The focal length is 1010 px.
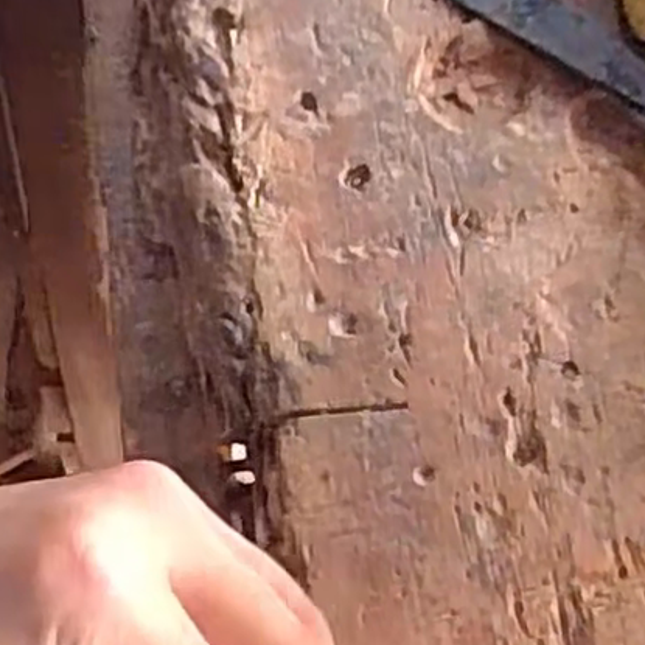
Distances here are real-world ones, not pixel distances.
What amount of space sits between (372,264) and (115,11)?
0.133m

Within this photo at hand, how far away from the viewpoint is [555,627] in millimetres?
251

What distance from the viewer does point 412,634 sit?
0.249 metres

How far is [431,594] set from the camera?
25.4cm

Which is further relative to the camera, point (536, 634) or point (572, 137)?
point (572, 137)

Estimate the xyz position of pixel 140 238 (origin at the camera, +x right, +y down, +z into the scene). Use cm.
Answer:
(-5.6, -2.5, 32.3)

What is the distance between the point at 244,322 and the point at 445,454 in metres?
0.067

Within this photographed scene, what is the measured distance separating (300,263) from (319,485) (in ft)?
0.215

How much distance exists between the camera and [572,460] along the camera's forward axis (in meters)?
0.269

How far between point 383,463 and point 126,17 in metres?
0.178

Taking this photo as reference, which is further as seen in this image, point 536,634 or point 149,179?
point 149,179

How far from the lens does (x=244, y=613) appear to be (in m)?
0.196

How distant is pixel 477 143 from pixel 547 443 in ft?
0.307

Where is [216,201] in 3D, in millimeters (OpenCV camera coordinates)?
(-30, -34, 302)

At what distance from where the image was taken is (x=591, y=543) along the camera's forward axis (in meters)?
0.260

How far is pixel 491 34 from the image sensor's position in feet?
1.057

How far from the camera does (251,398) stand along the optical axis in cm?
28.0

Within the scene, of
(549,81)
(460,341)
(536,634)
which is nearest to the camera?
(536,634)

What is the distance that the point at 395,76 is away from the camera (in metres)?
0.316

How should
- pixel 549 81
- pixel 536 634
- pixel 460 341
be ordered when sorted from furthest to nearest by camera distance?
1. pixel 549 81
2. pixel 460 341
3. pixel 536 634

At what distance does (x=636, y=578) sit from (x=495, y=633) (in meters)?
0.041

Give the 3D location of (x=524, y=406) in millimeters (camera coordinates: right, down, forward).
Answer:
(56, 23, 276)

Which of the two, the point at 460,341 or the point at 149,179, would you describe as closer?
the point at 460,341
